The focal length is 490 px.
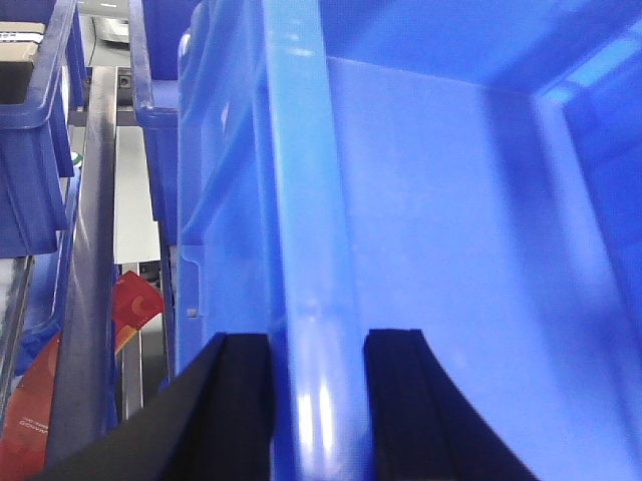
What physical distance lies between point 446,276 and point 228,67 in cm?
18.3

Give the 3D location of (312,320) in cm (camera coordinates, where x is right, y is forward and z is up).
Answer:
(0.1, 10.5, -2.2)

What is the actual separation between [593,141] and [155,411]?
39.5 centimetres

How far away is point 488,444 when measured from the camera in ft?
0.23

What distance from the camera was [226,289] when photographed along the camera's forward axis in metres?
0.20

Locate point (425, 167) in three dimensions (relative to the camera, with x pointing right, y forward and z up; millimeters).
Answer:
(77, 328, 34)

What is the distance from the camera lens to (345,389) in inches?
3.76

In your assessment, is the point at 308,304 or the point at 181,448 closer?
the point at 181,448

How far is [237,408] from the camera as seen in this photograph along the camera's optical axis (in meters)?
0.09

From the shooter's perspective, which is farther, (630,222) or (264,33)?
(630,222)

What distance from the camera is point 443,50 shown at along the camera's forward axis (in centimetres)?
33.9

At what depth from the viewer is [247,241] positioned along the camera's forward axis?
0.17 metres

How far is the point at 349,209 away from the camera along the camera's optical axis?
0.972 ft

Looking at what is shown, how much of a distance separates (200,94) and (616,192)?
0.30m

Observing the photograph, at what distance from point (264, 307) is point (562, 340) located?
25.9 cm

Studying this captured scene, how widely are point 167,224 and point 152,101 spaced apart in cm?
18.5

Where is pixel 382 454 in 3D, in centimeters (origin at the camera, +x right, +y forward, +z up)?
(1.1, 7.3, -3.5)

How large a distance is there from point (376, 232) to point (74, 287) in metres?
0.30

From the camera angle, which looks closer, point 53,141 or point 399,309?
point 399,309

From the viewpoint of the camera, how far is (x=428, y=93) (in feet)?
1.16

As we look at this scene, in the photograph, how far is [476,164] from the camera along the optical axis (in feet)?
1.13

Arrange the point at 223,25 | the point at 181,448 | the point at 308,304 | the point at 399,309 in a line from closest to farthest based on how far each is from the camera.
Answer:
the point at 181,448 < the point at 308,304 < the point at 223,25 < the point at 399,309

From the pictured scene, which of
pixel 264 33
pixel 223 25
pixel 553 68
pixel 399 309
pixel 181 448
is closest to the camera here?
pixel 181 448
